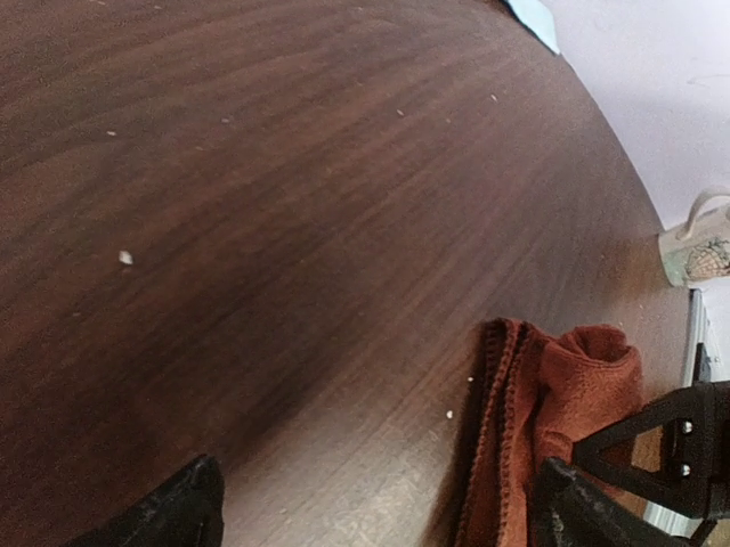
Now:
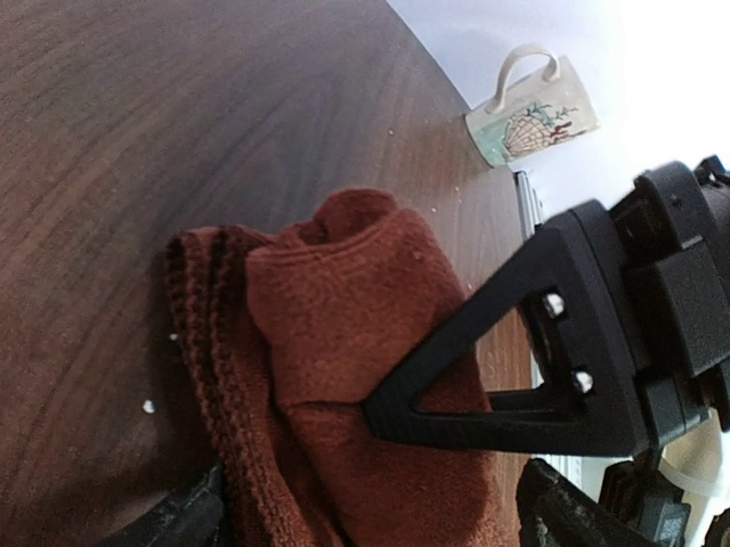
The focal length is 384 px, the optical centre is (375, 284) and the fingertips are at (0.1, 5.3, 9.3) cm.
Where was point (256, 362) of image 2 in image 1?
[528, 400]
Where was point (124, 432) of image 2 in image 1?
[434, 425]
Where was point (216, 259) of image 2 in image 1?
[519, 339]
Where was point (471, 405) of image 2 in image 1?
[625, 463]
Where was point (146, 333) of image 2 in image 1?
[459, 374]
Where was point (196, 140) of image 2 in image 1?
[495, 258]
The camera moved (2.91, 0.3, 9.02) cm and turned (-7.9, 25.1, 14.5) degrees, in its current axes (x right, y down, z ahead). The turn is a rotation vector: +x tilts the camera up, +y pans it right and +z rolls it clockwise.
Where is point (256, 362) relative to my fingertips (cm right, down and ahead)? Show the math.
In image 1: (528, 400)
Lens distortion: too large to triangulate
Estimated depth ≈ 10.3 cm
Right of the camera ≈ -3.3 cm
Down from the camera ≈ 2.2 cm
Offset = (right, down, depth) - fingertips = (-3.3, 2.2, 10.3) - (0.1, 5.3, 9.3) = (-3.4, -3.1, 1.0) cm
If I closed now, would that point be between the fingertips? no
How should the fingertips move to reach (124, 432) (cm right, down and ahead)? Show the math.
In image 1: (434, 425)
Lens distortion: too large to triangulate
Estimated depth ≈ 7.8 cm
Right of the camera ≈ -6.3 cm
Down from the camera ≈ 3.7 cm
Offset = (right, down, depth) - fingertips = (-6.3, 3.7, 7.8) - (0.1, 5.3, 9.3) = (-6.4, -1.6, -1.5) cm
If I closed now, would that point be between the fingertips? no
